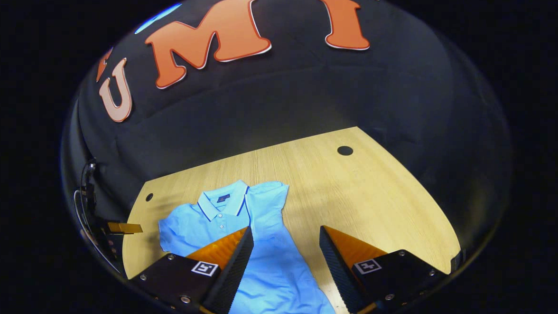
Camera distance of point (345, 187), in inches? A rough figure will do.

14 in

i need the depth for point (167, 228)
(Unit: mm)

311 mm

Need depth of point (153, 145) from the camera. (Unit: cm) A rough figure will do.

45 cm

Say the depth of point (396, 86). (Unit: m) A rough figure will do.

0.39 m

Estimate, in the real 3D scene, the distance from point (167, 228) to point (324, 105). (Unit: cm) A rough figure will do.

67 cm

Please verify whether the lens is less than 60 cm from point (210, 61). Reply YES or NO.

YES

